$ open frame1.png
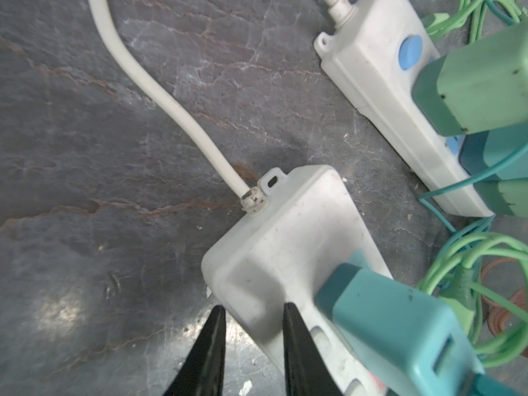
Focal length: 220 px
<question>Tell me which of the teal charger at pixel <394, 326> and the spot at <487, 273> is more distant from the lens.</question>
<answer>spot at <487, 273></answer>
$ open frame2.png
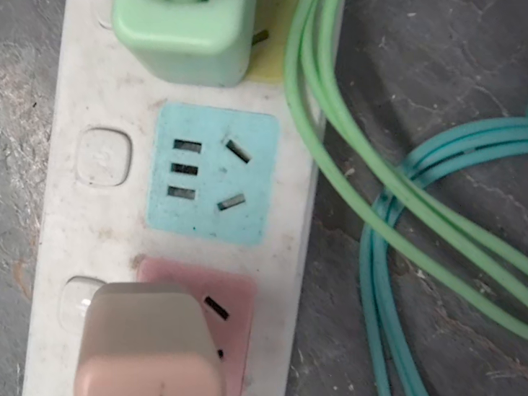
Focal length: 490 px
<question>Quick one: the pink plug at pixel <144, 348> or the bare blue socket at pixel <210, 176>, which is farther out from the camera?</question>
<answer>bare blue socket</answer>
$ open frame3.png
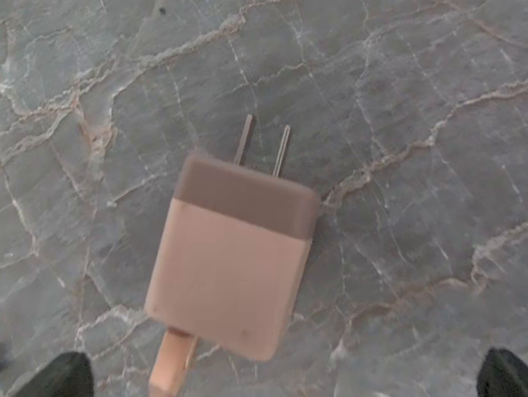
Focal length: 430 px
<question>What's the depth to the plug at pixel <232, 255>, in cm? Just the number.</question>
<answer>12.4</answer>
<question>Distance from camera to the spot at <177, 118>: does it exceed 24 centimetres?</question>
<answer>nope</answer>
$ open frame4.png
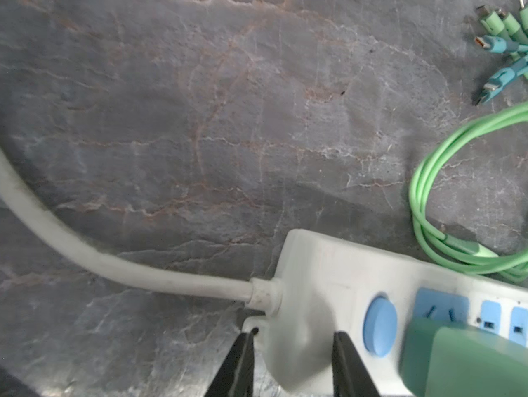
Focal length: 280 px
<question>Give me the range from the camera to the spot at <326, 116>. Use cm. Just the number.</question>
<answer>13.1</answer>
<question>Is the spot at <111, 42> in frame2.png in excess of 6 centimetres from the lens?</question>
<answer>yep</answer>
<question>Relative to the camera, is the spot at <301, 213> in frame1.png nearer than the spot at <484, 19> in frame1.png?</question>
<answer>yep</answer>
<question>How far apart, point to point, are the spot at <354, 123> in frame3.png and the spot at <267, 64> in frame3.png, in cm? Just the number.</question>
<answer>3.8</answer>
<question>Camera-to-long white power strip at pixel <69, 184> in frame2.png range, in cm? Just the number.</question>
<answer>13.4</answer>
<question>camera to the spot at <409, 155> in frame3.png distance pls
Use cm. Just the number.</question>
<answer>13.9</answer>
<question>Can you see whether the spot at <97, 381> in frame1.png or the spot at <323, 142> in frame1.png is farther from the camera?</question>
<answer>spot at <323, 142> in frame1.png</answer>
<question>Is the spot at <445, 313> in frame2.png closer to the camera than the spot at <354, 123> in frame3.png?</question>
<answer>nope</answer>
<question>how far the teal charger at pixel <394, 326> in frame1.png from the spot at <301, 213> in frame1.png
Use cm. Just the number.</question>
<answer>4.9</answer>
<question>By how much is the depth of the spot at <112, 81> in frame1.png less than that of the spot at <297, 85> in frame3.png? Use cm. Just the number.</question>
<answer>5.9</answer>
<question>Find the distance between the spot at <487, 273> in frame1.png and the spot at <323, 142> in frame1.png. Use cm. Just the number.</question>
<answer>25.5</answer>
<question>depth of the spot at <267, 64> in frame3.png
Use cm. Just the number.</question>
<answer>15.2</answer>
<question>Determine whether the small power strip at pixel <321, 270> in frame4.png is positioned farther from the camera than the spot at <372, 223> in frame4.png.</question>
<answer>nope</answer>
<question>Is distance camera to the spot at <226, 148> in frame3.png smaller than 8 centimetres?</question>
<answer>nope</answer>
